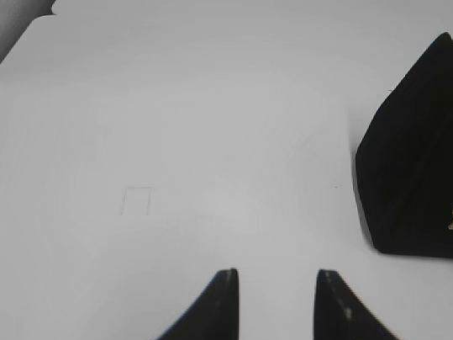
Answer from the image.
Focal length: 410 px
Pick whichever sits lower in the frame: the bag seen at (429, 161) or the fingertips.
The fingertips.
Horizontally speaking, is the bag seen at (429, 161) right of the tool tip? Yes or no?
Yes.
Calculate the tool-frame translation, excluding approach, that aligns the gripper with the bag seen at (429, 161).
136 millimeters to the right; 32 millimeters down.
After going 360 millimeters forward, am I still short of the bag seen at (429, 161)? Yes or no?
No.
